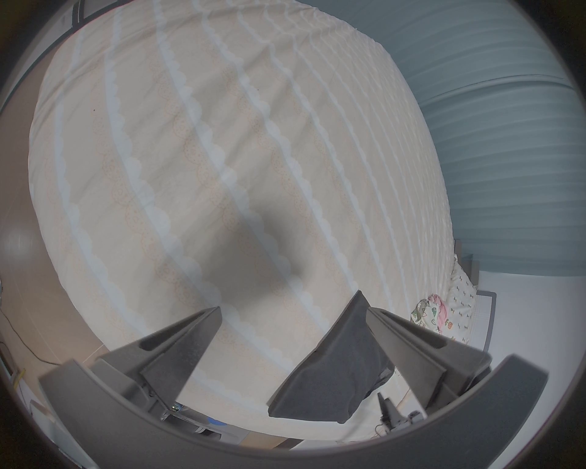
[request] Determine the additional camera distance of the spot at (361, 371) over the spot at (296, 268).
[reply] Roughly 6.7 centimetres.
[request] Give me the range from the camera to the spot at (425, 176).
[reply] Roughly 47.6 centimetres.
[request] In this picture, how far from the camera is the spot at (198, 320)?
[reply] Roughly 7.0 centimetres.
[request] How far is the spot at (297, 246) from me, looking through this camera?
[reply] Roughly 18.5 centimetres.
[request] Is the spot at (231, 241) further away from the camera than the spot at (357, 305)? Reply YES or NO.
[reply] NO.
